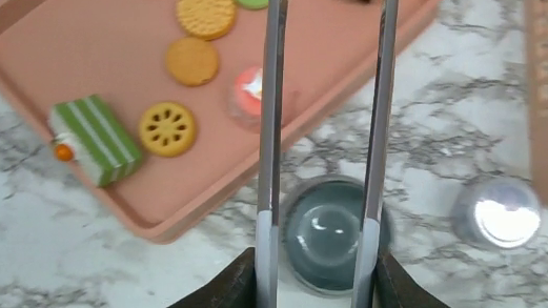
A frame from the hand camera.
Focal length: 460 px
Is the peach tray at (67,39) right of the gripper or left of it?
Easy: left.

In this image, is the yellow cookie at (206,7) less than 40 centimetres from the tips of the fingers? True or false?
true

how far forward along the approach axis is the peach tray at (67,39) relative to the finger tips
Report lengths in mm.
Close to 264 millimetres.

